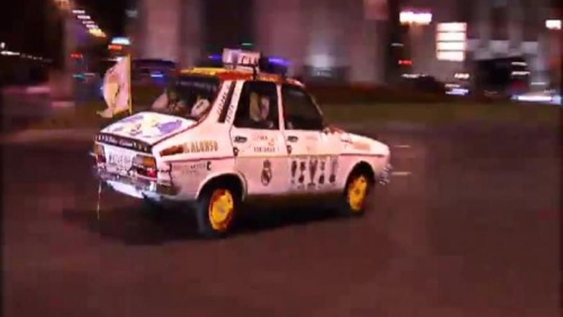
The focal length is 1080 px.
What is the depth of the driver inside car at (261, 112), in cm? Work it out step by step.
Edge pixels: (257, 92), (262, 126)
Real size ≈ 36.7 cm
Apparent size = √((262 − 257)² + (126 − 92)²) = 34 px
Depth = focal length × real size / apparent size = 1080 × 36.7 / 34 = 1165.8 cm
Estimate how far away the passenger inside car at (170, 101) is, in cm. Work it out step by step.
Edge pixels: (150, 106), (186, 106)
Real size ≈ 37.7 cm
Apparent size = 186 − 150 = 36 px
Depth = focal length × real size / apparent size = 1080 × 37.7 / 36 = 1131.0 cm
